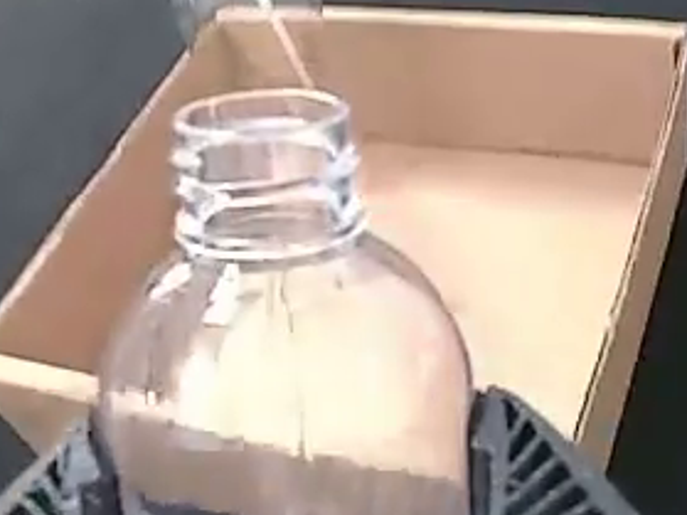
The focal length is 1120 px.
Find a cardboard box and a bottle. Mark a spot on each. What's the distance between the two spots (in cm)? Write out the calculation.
Cardboard box: at (523, 136), depth: about 34.7 cm
Bottle: at (281, 407), depth: about 11.0 cm
Gap in the image plane: about 8.1 cm
Depth gap = 34.7 - 11.0 = 23.7 cm
Straight-line distance = sqrt(gap in the image plane^2 + depth gap^2) = sqrt(8.1^2 + 23.7^2) = 25.0 cm
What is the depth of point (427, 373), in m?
0.114
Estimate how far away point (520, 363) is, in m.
0.301
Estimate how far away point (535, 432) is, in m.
0.119
